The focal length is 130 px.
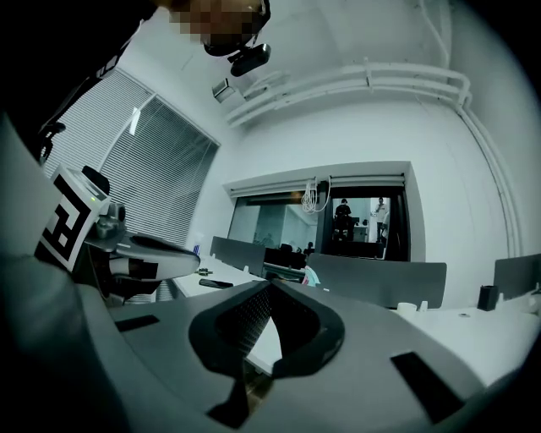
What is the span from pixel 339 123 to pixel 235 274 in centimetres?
175.2

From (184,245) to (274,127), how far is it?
203.9cm

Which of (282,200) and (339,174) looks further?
(282,200)

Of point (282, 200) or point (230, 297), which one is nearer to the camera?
point (230, 297)

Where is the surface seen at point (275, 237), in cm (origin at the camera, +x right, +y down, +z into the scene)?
(6.3, 26.4, 182.1)

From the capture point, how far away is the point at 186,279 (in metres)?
0.530

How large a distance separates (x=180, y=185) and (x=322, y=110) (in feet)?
6.608

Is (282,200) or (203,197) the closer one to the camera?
(203,197)

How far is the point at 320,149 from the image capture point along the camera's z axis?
1115 millimetres

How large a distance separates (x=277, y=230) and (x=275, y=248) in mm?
255

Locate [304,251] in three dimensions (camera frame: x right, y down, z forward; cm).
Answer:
(42.1, 40.6, 153.6)

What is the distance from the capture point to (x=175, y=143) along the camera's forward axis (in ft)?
4.020

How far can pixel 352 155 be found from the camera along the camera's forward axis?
928 mm

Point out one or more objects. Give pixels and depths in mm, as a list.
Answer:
- bottle (310,276): 365 mm

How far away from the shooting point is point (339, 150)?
3.315ft

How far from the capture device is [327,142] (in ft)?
3.612

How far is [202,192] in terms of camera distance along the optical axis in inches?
62.26

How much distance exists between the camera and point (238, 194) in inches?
71.41
